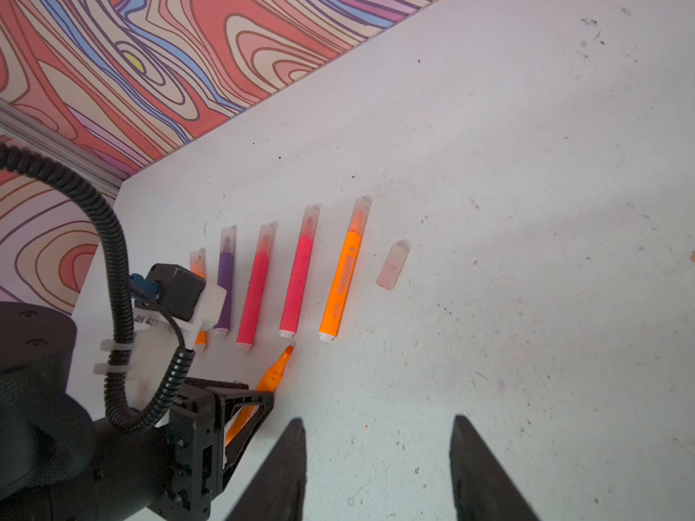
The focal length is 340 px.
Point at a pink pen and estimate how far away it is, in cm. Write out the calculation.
Location: (306, 237)
Edges: (286, 336), (312, 206)
Span in the image = √((312 - 286)² + (336 - 206)²) = 133 px
Physical span ≈ 13.4 cm
Distance from the camera = focal length × physical span / span in the image = 340 × 13.4 / 133 = 34.3 cm
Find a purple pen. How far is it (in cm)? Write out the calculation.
Location: (226, 254)
Edges: (221, 336), (230, 227)
Span in the image = √((230 - 221)² + (336 - 227)²) = 109 px
Physical span ≈ 13.5 cm
Distance from the camera = focal length × physical span / span in the image = 340 × 13.5 / 109 = 42.1 cm
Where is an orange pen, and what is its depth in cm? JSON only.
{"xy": [359, 214], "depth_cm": 34.0}
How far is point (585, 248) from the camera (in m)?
0.235
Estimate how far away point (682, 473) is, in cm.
17.2
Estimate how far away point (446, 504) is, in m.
0.214
